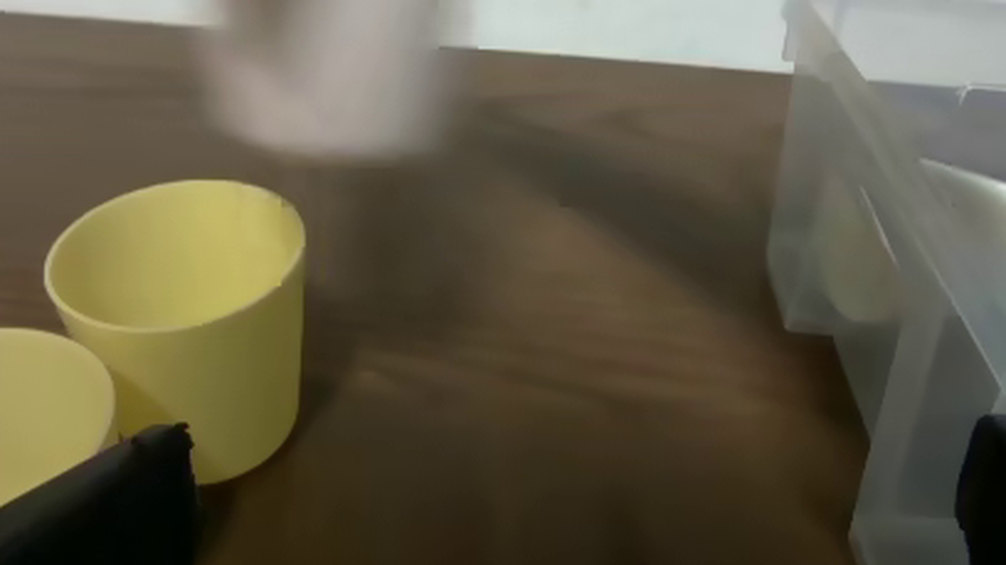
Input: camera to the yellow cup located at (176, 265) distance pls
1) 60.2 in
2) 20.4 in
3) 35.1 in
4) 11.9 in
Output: 4
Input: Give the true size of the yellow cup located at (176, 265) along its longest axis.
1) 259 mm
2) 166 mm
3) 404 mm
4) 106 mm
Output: 4
